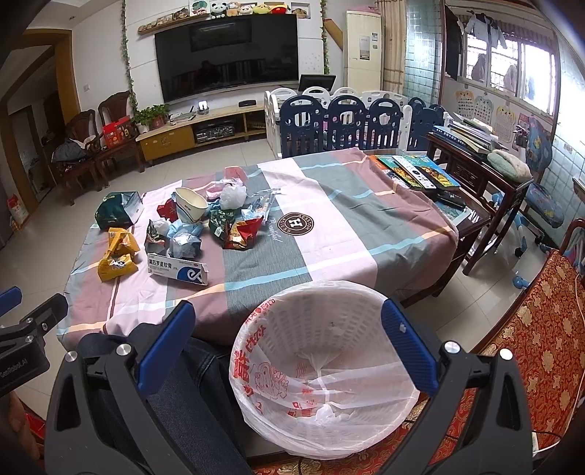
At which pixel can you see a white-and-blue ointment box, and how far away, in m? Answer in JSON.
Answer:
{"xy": [178, 271], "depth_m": 0.377}

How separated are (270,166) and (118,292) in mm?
611

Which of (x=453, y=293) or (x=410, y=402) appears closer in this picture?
(x=410, y=402)

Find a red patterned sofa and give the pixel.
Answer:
(541,329)

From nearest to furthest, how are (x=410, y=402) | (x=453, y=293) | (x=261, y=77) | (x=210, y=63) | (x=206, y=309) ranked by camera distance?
(x=410, y=402)
(x=206, y=309)
(x=453, y=293)
(x=210, y=63)
(x=261, y=77)

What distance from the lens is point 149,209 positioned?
1.960ft

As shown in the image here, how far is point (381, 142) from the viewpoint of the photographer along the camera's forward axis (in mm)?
1802

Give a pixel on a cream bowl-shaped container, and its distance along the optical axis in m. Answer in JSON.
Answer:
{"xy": [191, 205], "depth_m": 0.462}

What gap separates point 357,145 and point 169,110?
2.188 metres

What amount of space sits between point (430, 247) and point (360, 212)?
0.189 metres

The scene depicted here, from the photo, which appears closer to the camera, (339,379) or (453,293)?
(339,379)

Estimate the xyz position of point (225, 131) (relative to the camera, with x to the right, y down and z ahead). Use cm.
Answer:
(-70.7, -116.3, 221.4)

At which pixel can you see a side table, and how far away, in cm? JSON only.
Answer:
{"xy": [475, 161], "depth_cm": 68.0}

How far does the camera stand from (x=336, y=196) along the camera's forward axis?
0.574 meters

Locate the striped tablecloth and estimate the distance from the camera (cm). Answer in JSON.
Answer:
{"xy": [347, 234], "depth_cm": 47.8}

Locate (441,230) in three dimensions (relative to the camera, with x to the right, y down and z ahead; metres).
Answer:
(0.370, -0.018, 0.459)

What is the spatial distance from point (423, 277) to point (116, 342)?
2.202 feet

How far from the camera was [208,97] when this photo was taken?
2206 millimetres

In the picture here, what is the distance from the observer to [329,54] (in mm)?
2214

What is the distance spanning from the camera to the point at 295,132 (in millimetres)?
1608

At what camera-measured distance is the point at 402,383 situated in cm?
25.6

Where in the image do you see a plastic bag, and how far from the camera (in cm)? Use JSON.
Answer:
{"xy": [325, 365], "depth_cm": 45.6}

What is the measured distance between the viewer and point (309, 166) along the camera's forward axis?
0.733 m
